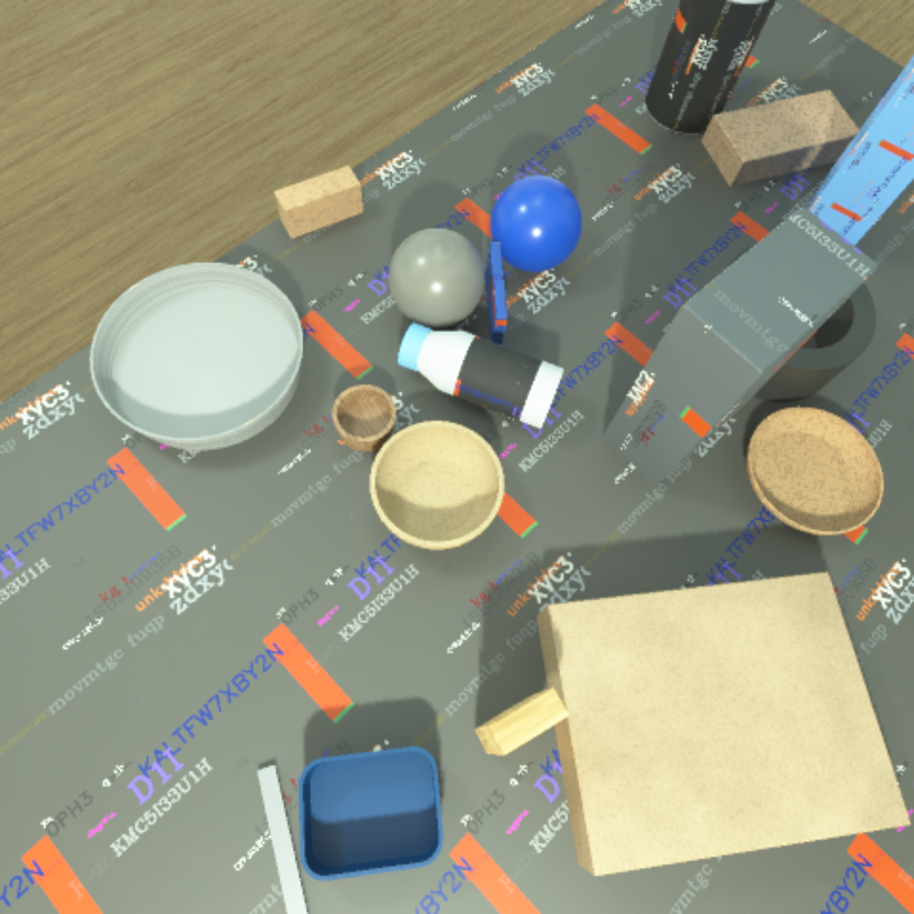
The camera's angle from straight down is 23 deg.
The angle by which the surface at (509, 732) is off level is 1 deg.
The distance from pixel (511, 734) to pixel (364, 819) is 115 mm.
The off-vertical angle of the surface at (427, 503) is 90 deg.
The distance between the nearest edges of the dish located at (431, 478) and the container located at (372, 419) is 9 mm.
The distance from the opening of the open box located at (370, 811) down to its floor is 28 mm.
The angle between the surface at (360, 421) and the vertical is 90 deg.
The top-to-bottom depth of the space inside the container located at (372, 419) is 17 mm.
